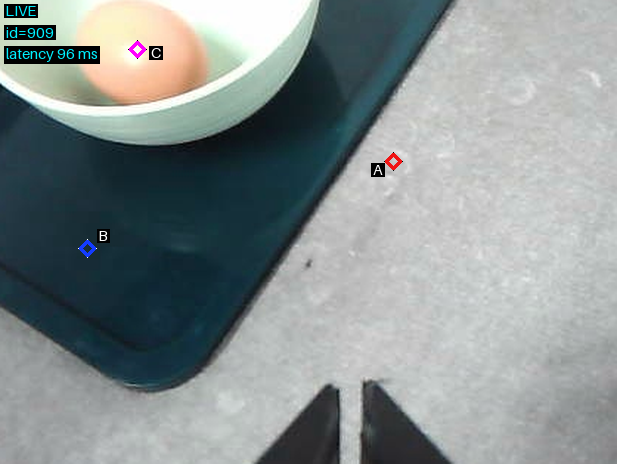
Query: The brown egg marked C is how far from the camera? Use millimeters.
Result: ~254 mm
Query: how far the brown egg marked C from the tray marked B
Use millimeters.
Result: ~80 mm
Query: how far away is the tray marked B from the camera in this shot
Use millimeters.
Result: ~271 mm
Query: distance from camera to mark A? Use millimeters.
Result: ~275 mm
